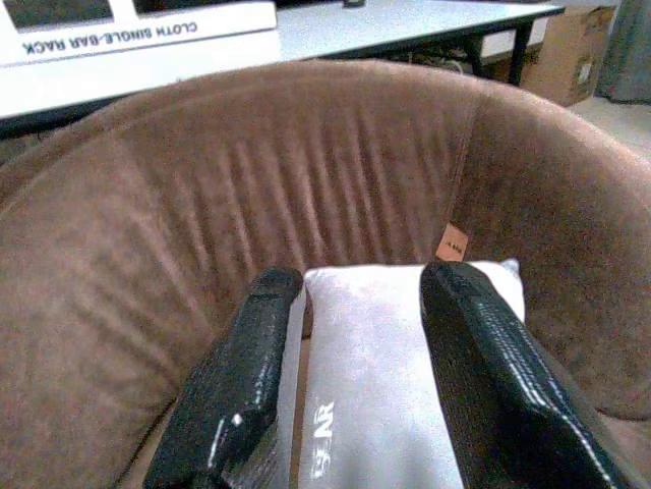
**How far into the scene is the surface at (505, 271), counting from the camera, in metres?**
About 0.505 m

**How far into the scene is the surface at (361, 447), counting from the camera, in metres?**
About 0.349 m

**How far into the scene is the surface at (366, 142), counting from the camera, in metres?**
About 0.553 m

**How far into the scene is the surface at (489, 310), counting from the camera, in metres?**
About 0.071 m

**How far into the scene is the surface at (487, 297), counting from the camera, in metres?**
About 0.075 m

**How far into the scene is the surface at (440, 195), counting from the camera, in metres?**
About 0.554 m

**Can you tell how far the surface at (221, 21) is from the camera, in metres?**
About 0.910 m

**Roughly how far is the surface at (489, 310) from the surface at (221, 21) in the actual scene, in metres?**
About 1.013 m

